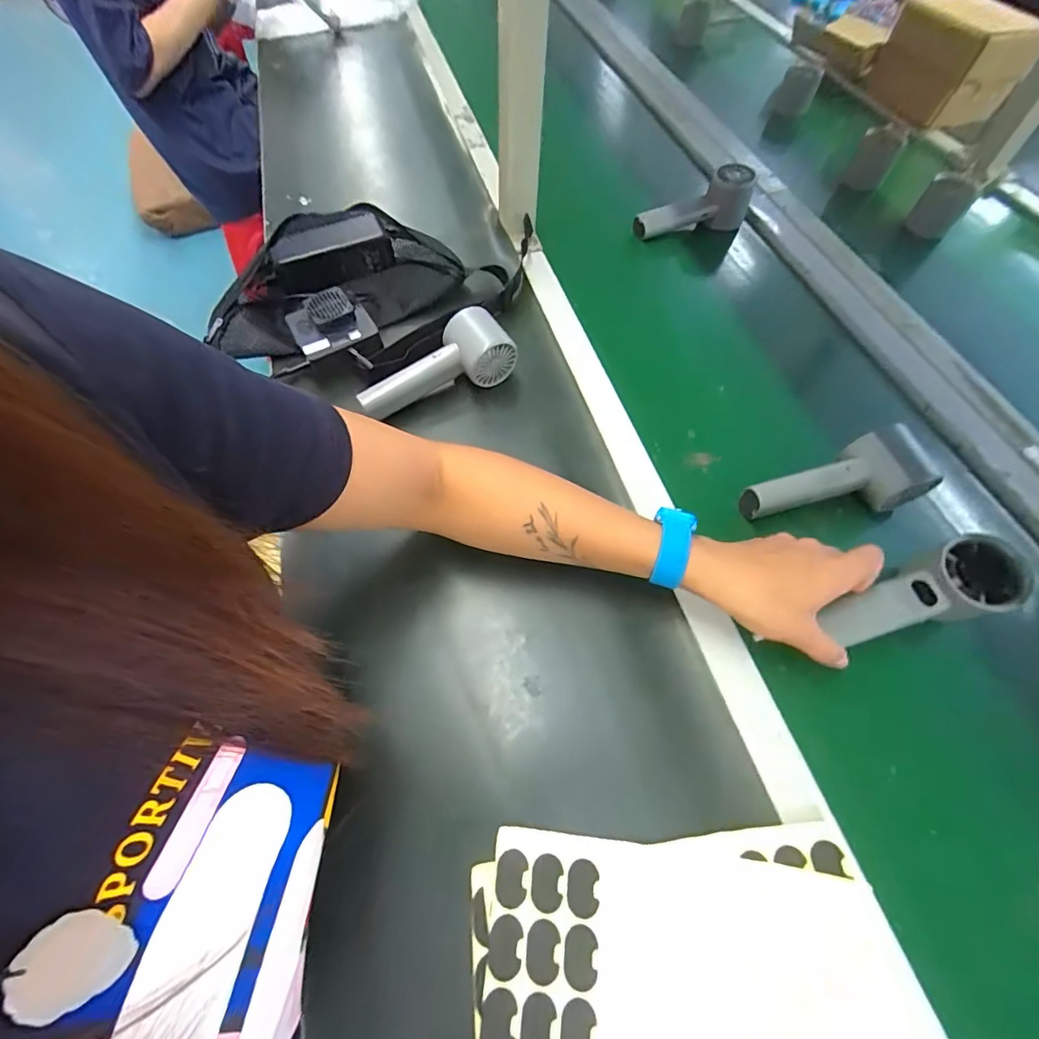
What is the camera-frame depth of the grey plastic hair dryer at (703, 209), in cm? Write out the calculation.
Opposite edges: (636, 237), (753, 169)
Real size across the view ~ 17.9 cm
Apparent size = sqrt((753 - 636)**2 + (237 - 169)**2) = 135 px
Focal length ~ 470 px
Distance from the camera = focal length * real size / apparent size = 470 * 17.9 / 135 = 62.3 cm
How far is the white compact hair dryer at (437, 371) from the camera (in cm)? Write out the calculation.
Opposite edges: (370, 417), (492, 316)
Real size across the view ~ 16.1 cm
Apparent size = sqrt((492 - 370)**2 + (417 - 316)**2) = 158 px
Distance from the camera = focal length * real size / apparent size = 470 * 16.1 / 158 = 47.9 cm
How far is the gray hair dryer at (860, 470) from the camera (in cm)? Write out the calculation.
Opposite edges: (748, 520), (920, 445)
Real size across the view ~ 16.2 cm
Apparent size = sqrt((920 - 748)**2 + (520 - 445)**2) = 188 px
Distance from the camera = focal length * real size / apparent size = 470 * 16.2 / 188 = 40.5 cm
